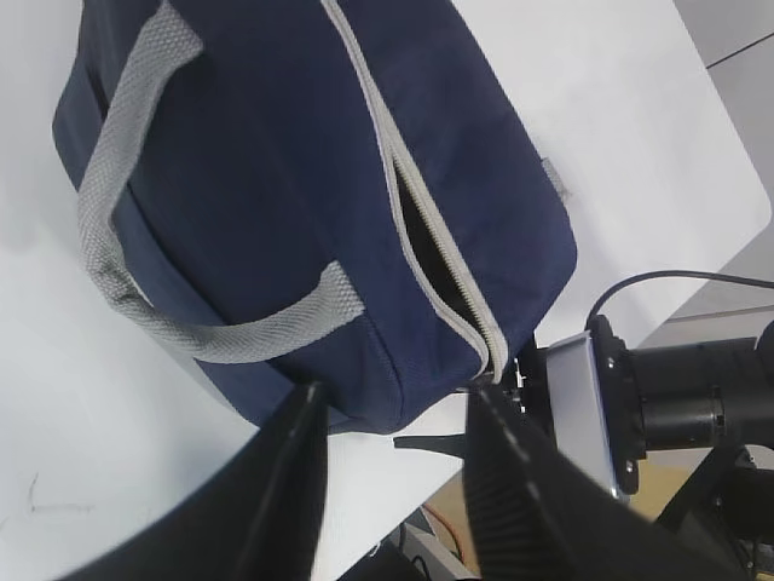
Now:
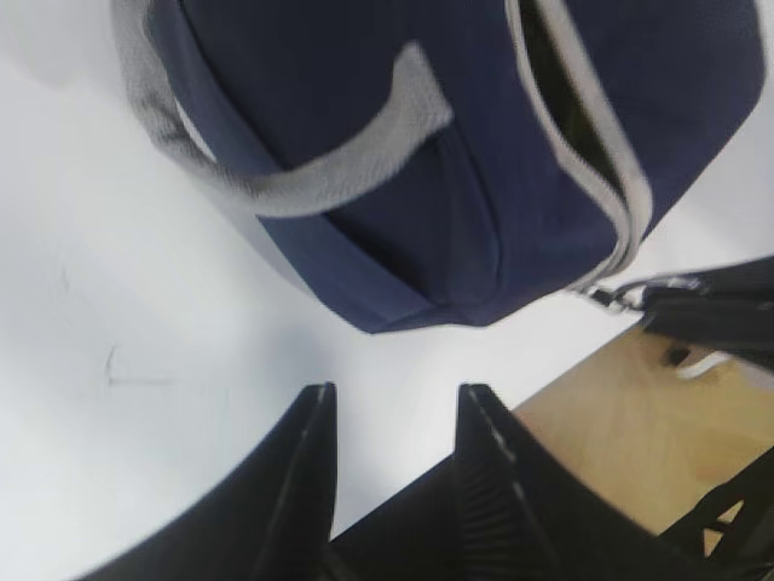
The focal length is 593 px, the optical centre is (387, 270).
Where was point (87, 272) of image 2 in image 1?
[16, 402]
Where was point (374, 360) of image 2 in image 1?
hidden
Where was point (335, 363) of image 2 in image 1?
hidden
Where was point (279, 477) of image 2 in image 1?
on the gripper
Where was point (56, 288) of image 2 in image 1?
out of view
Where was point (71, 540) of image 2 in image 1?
out of view
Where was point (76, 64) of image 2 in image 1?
[14, 210]
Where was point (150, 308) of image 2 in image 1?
[77, 433]
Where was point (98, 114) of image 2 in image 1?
[33, 254]
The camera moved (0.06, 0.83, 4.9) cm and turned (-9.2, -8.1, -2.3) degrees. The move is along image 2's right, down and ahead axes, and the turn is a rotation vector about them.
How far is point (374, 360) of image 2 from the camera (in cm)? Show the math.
In image 1: hidden, so can't triangulate
Depth: about 36.8 cm
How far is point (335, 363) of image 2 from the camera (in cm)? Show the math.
In image 1: hidden, so can't triangulate
Depth: about 36.0 cm
